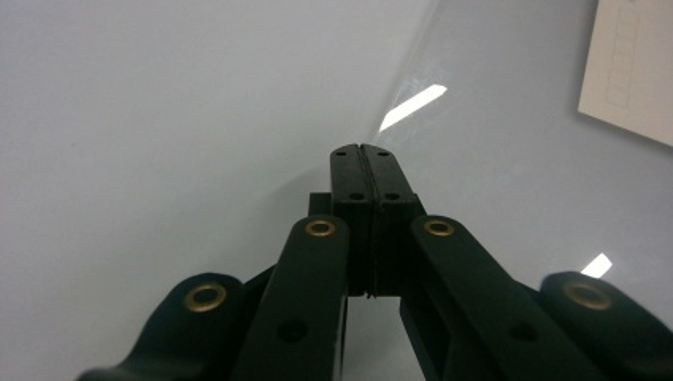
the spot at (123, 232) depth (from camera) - 0.106 m
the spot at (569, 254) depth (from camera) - 0.115 m
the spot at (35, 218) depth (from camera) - 0.106 m
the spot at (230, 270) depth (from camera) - 0.105 m
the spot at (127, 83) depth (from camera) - 0.129 m
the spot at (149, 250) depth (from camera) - 0.105 m
